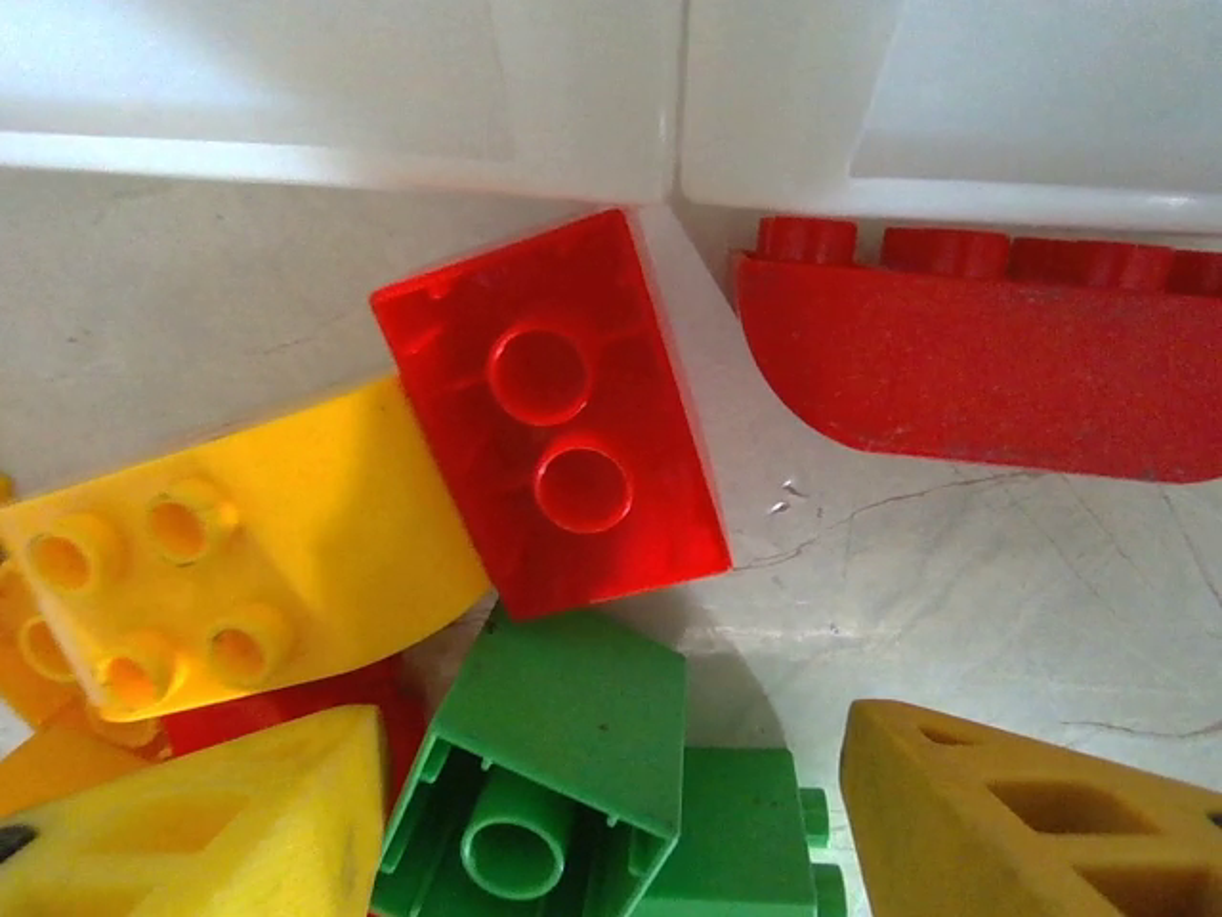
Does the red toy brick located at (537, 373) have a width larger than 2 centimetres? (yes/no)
Yes.
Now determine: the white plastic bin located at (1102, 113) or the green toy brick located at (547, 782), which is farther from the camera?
The green toy brick.
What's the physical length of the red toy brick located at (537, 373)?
4.7 centimetres.
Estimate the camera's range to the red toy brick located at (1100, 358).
7.5 centimetres.
